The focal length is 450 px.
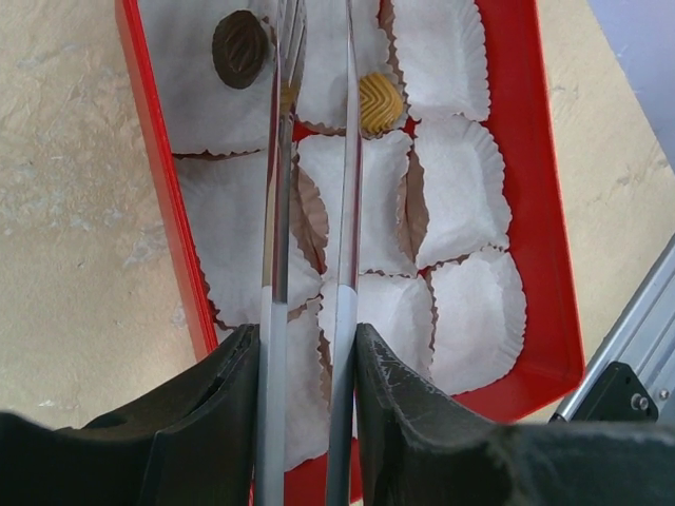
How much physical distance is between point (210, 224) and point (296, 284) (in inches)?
2.14

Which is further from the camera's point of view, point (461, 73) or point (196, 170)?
point (461, 73)

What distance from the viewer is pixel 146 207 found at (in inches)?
8.57

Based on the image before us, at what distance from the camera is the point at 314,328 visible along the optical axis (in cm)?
23.6

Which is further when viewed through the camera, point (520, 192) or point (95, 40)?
point (520, 192)

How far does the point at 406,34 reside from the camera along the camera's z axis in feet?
0.847

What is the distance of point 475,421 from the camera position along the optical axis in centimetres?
7.3

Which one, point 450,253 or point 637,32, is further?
point 637,32

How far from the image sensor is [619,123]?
1.187 feet

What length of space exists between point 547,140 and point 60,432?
0.258 metres

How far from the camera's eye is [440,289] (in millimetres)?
270

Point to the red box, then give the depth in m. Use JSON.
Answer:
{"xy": [524, 169], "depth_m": 0.264}

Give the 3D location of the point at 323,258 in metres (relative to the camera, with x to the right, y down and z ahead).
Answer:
(-0.007, 0.003, 0.236)

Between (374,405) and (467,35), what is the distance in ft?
0.845

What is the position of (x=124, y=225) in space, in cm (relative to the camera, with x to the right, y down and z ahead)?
(-10.1, -1.3, 21.4)

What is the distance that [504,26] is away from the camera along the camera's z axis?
0.254 meters

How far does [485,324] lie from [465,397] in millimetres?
48

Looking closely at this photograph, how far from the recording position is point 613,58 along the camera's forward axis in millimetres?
356
